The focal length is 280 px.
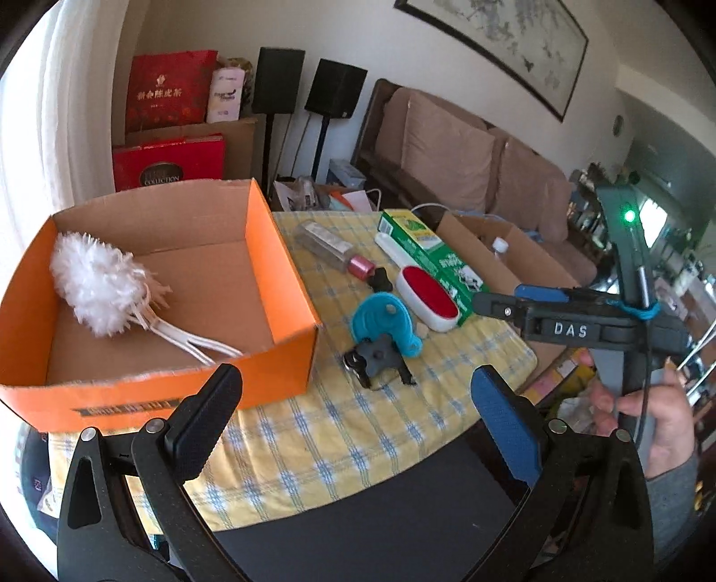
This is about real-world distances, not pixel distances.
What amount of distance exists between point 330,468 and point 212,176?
66.7cm

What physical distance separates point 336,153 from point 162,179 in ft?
2.770

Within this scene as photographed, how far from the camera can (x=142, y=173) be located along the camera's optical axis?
46.1cm

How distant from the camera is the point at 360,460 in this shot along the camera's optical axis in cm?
19.4

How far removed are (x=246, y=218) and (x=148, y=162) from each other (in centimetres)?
40.6

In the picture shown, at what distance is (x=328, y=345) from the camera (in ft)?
0.910

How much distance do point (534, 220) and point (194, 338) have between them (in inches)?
74.22

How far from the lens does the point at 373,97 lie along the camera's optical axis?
1.008m

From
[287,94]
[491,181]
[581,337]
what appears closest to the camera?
[581,337]

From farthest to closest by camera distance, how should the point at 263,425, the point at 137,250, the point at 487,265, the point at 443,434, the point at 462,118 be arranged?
the point at 462,118 → the point at 487,265 → the point at 137,250 → the point at 443,434 → the point at 263,425

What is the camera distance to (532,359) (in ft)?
1.088

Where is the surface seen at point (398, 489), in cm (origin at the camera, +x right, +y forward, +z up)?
(3.8, 19.0, -17.3)

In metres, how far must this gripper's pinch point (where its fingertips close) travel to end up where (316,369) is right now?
0.134

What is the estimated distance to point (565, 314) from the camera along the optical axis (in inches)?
4.90

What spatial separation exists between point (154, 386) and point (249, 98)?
926 millimetres

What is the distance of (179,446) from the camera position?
55 mm

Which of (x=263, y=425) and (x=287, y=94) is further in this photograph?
(x=287, y=94)

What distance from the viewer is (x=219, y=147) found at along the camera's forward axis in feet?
1.764

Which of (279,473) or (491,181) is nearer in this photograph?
(279,473)

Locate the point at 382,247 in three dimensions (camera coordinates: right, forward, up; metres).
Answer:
(0.042, 0.430, 0.064)

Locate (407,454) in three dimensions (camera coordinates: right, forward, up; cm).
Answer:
(4.5, 20.6, -14.4)

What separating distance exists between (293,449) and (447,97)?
1.532 m

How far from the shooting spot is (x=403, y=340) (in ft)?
0.884

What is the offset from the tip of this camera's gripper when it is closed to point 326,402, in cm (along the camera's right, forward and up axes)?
(-2.5, 9.8, -6.5)

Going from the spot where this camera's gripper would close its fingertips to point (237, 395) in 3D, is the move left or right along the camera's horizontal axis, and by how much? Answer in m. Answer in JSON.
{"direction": "left", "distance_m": 0.046}

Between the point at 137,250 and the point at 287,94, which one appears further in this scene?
the point at 287,94

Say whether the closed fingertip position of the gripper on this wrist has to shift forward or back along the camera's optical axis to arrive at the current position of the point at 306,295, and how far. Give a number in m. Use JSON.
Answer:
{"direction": "forward", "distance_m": 0.052}
